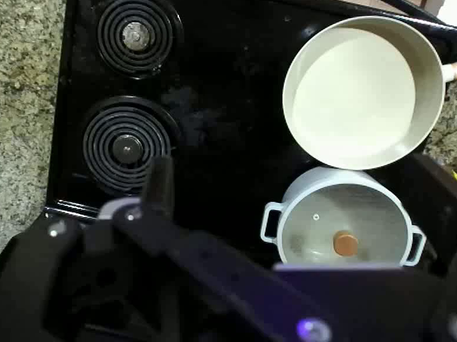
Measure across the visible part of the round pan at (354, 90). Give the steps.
Real span: about 20.4 cm
Opposite edges: (357, 17), (436, 122)
Span in pixels = sqrt((436 - 357)^2 + (122 - 17)^2) = 131 px
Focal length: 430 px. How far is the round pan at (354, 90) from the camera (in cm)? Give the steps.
Depth = focal length * real span / span in pixels = 430 * 20.4 / 131 = 67.0 cm
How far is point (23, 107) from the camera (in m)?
0.78
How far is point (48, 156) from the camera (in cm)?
80.3
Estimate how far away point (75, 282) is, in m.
0.10
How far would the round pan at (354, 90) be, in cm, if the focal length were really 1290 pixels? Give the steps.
Depth = focal length * real span / span in pixels = 1290 * 20.4 / 131 = 200.9 cm
